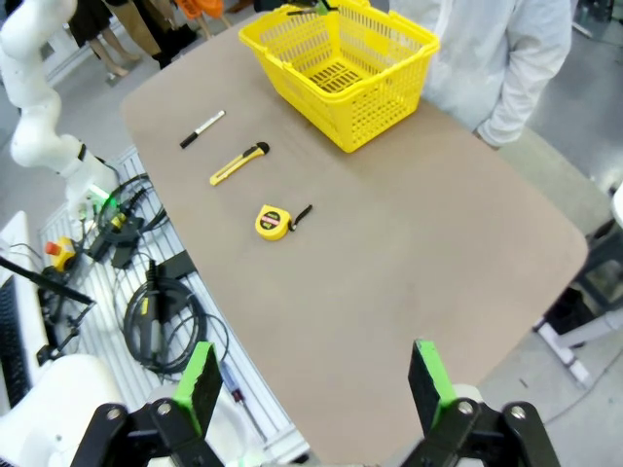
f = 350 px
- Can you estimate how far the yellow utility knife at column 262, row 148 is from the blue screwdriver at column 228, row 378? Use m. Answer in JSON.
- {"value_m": 0.486}
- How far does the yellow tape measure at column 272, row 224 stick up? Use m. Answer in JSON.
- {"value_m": 0.024}
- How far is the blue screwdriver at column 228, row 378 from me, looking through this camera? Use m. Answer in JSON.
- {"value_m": 0.677}
